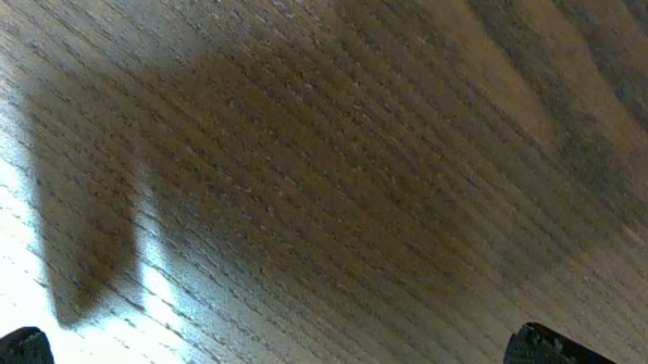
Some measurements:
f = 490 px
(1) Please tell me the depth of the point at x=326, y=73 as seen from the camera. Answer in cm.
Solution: 9.2 centimeters
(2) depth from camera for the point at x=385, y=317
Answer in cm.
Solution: 11.0 centimeters
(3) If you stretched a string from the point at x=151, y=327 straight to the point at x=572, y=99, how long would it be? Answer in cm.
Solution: 10.0 centimeters
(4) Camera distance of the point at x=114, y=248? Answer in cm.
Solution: 9.7 centimeters
